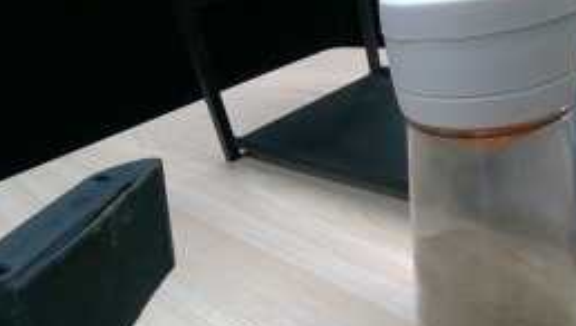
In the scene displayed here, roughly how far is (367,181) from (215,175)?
13.5 cm

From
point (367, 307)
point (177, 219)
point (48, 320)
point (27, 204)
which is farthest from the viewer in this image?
point (27, 204)

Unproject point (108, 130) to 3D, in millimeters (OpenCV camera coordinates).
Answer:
(-476, -89, 1386)

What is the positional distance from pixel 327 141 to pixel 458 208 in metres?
0.23

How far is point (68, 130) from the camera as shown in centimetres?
132.0

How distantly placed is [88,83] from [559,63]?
4.431 ft

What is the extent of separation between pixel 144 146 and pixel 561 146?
0.44 m

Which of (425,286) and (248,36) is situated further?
(248,36)

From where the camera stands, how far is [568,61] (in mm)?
124

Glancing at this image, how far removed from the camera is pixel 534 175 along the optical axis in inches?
5.31

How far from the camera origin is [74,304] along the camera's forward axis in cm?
7.1

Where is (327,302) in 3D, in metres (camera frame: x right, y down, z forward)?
(0.018, 0.064, 0.224)

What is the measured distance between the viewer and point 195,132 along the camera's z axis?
51.1 cm

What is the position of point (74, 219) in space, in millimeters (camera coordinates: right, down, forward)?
(-30, 8, 74)

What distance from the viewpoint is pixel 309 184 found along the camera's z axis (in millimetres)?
344

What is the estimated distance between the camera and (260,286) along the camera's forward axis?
24.9 centimetres

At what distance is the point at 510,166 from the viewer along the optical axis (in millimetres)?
134

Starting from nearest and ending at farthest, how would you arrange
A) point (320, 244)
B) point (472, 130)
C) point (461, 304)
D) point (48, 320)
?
point (48, 320) → point (472, 130) → point (461, 304) → point (320, 244)

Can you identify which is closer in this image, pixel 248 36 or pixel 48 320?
pixel 48 320

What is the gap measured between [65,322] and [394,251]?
197 millimetres

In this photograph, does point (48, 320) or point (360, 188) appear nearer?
point (48, 320)

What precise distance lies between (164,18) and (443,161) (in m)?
1.40

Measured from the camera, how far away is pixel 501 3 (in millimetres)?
113
